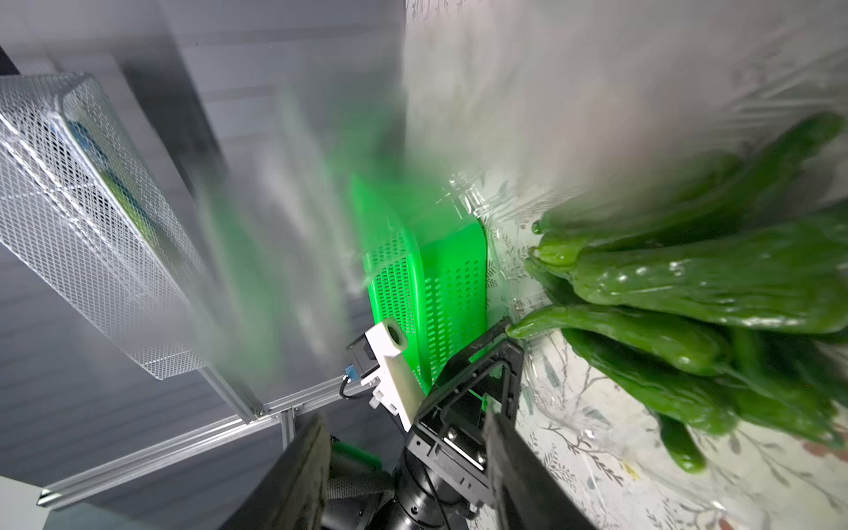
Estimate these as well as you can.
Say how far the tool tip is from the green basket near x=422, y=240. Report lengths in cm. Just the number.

20.0

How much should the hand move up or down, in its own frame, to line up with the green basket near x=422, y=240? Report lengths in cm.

2.3 down

